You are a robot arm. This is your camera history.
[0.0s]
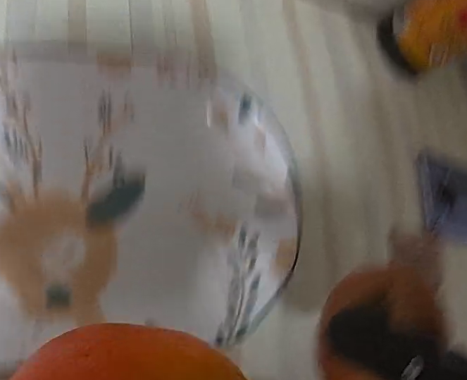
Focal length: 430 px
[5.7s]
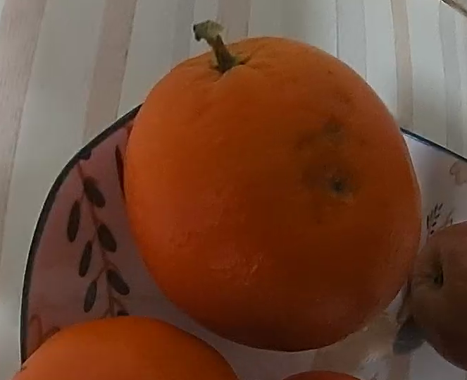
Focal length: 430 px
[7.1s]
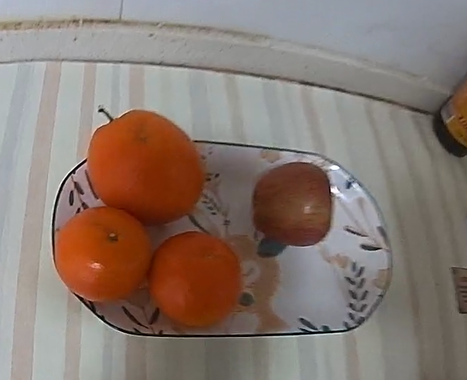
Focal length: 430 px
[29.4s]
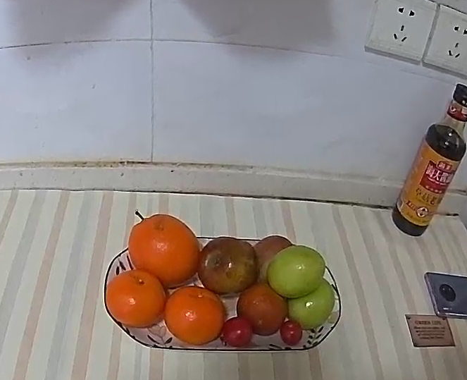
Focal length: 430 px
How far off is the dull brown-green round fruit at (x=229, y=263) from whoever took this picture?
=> 44.9cm
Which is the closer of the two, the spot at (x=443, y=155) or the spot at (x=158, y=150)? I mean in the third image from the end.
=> the spot at (x=158, y=150)
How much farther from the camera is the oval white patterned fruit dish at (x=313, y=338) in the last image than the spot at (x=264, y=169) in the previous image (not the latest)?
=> 8.6cm
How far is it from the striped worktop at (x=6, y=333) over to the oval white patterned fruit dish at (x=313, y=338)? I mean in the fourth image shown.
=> 35.3cm
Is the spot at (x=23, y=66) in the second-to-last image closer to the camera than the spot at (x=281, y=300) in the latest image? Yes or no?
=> yes
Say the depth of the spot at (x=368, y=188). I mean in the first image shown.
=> 35.6cm
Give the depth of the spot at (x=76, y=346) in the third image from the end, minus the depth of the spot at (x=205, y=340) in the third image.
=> -22.3cm
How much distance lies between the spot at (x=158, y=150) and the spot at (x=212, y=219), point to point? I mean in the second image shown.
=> 1.9cm
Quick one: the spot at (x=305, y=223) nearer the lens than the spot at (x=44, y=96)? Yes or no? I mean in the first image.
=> no
